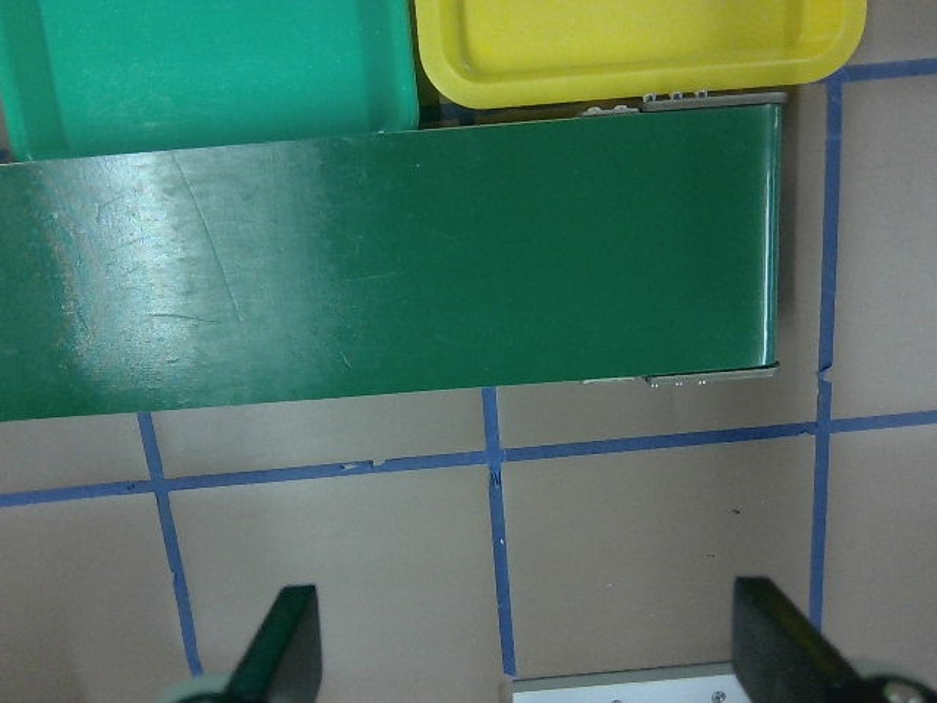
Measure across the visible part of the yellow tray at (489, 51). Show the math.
True size ~ 25.5 cm
Opposite edges: (420, 54), (849, 54)
Size in pixels = 849 - 420 = 429 px
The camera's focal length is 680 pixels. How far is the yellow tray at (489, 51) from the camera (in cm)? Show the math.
Depth = focal length * true size / size in pixels = 680 * 25.5 / 429 = 40.4 cm
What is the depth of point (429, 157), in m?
0.376
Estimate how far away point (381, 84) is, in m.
0.427
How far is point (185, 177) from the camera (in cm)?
37.8
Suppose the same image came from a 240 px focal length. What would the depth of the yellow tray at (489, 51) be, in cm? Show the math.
Depth = focal length * true size / size in pixels = 240 * 25.5 / 429 = 14.3 cm
